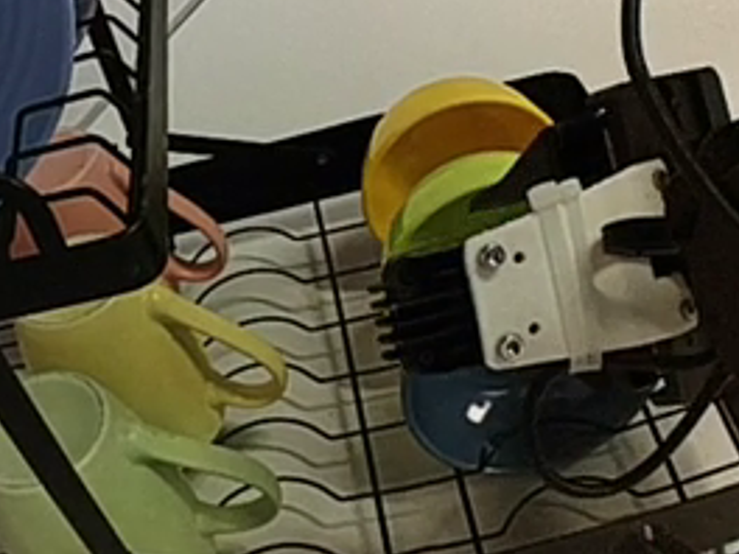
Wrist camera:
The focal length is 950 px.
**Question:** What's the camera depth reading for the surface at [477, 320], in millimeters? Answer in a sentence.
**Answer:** The depth at the surface at [477, 320] is 263 mm.

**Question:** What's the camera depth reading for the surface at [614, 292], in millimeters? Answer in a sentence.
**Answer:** The depth at the surface at [614, 292] is 258 mm.

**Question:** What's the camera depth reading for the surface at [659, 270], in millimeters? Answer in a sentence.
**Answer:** The depth at the surface at [659, 270] is 250 mm.

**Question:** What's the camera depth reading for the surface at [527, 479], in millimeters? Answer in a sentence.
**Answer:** The depth at the surface at [527, 479] is 433 mm.

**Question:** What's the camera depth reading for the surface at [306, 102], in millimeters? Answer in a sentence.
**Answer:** The depth at the surface at [306, 102] is 683 mm.

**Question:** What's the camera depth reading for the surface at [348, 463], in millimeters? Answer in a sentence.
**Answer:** The depth at the surface at [348, 463] is 451 mm.

